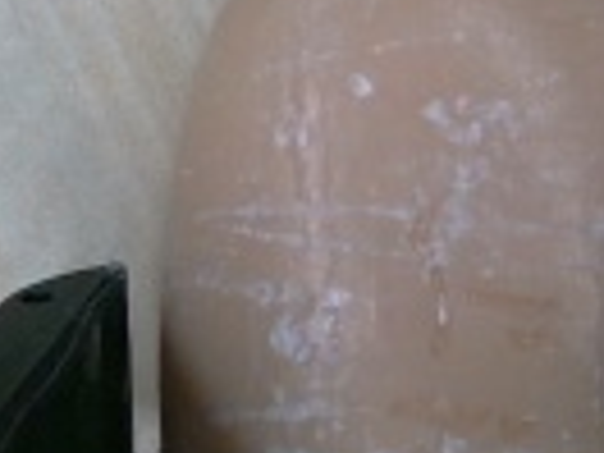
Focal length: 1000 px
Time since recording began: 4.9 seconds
Operator: Hey, which is nearer the camera, the spot at [20, 226] or the spot at [125, 409]?
Robot: the spot at [125, 409]
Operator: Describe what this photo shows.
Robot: A large tan or peach-brown object with a smooth, rounded side fills most of the view, and its surface has whitish scratches and marks. A black gripper finger shows at the lower left, in front of a pale background. The picture is blurry.
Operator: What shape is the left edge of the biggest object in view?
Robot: Smoothly curved
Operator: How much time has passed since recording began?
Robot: 4.9 seconds have passed since recording began.
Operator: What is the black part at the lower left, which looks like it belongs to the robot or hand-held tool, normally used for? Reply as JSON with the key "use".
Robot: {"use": "gripping and holding objects"}
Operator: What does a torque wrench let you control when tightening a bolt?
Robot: It lets you control how much turning force is applied to the bolt.
